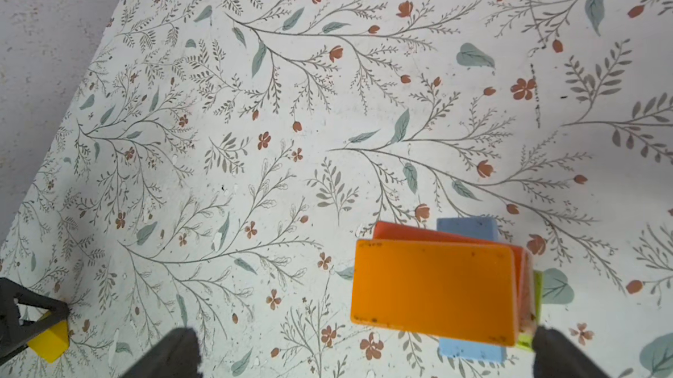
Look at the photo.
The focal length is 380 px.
Query: Give the distance from the end effector fingertips to the yellow block at [432, 289].
Result: about 4.4 centimeters
Query: Give the distance from the end effector fingertips to the orange bar at [523, 260].
Result: about 7.5 centimeters
